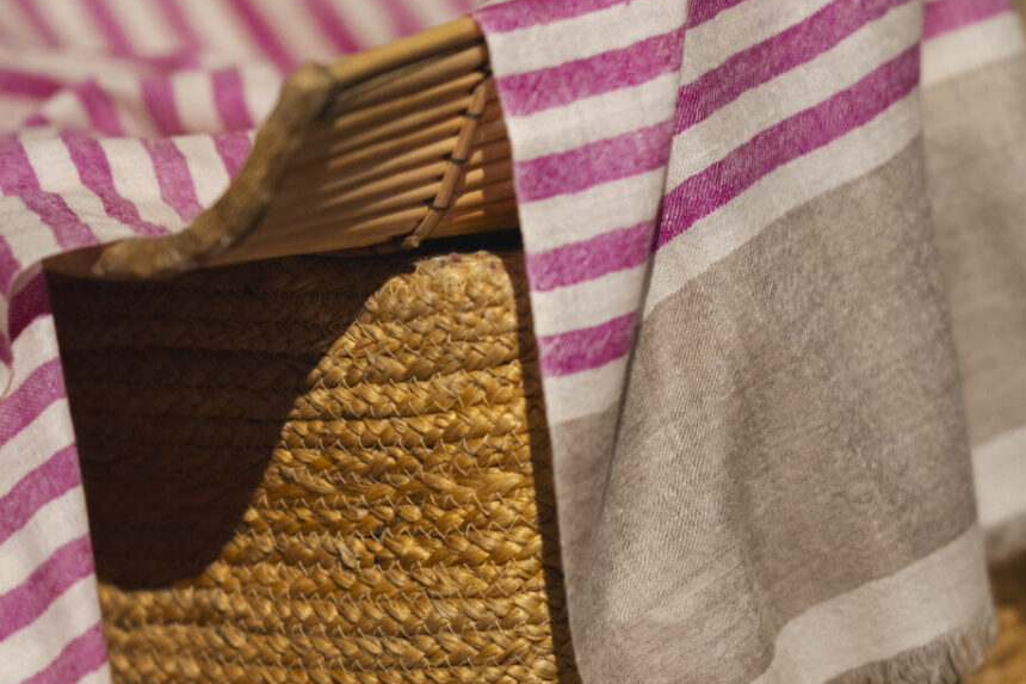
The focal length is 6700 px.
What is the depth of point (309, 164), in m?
1.908
